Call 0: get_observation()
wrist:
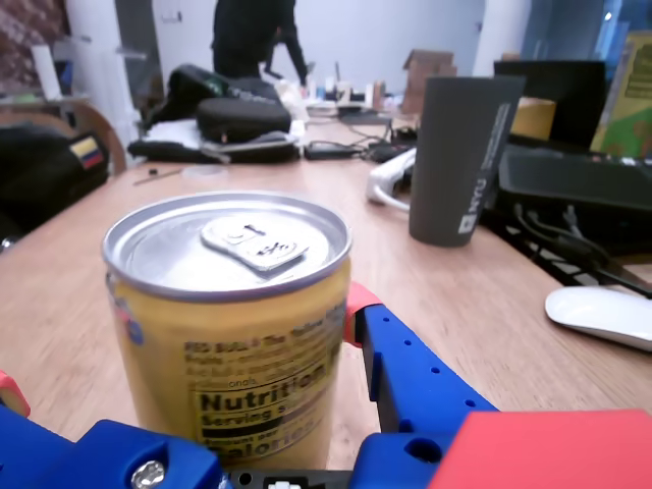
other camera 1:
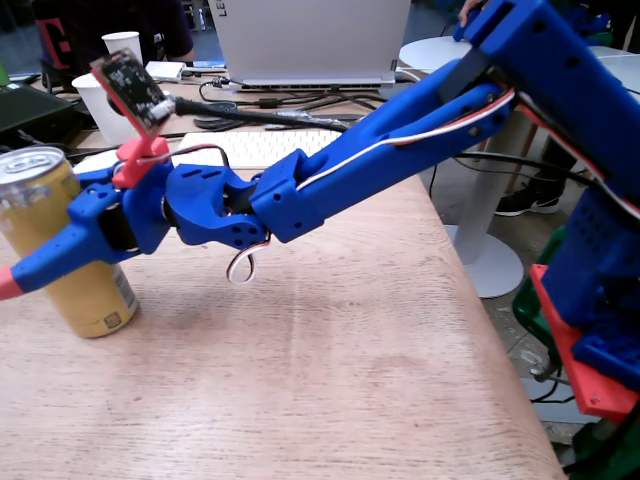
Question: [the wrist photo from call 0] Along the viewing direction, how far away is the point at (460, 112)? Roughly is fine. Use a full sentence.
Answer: Along the camera's viewing axis, the point at (460, 112) is 25cm out.

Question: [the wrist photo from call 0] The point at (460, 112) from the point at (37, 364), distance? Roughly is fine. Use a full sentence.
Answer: Taking depth into account, the point at (460, 112) and the point at (37, 364) are 30cm apart.

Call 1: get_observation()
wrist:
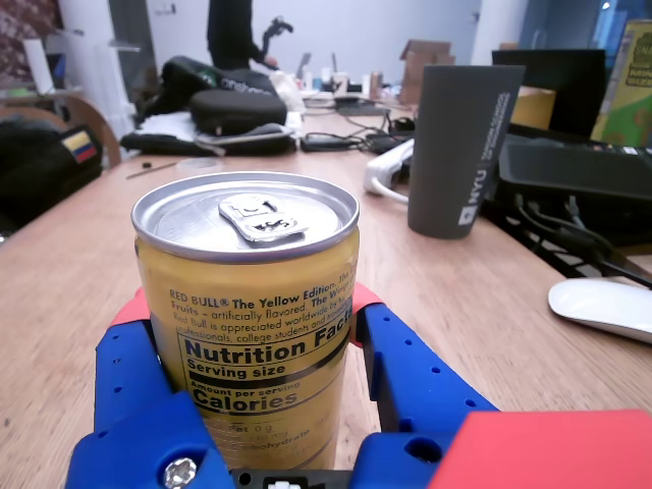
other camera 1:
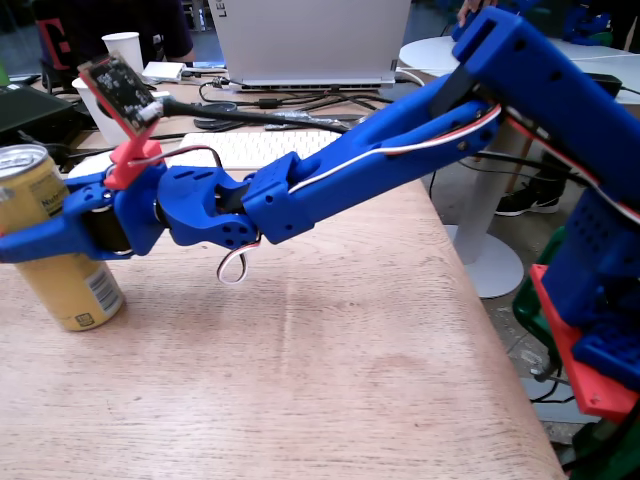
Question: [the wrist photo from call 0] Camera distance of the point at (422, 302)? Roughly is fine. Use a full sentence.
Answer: By my estimate, the point at (422, 302) is 23cm from the camera.

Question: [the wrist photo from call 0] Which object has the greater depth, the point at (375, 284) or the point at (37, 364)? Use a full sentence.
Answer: Between the point at (37, 364) and the point at (375, 284), the one that lies farther from the camera is the point at (375, 284).

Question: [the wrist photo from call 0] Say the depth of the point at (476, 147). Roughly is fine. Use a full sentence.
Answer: Seen from the camera, the point at (476, 147) lies at a depth of 26cm.

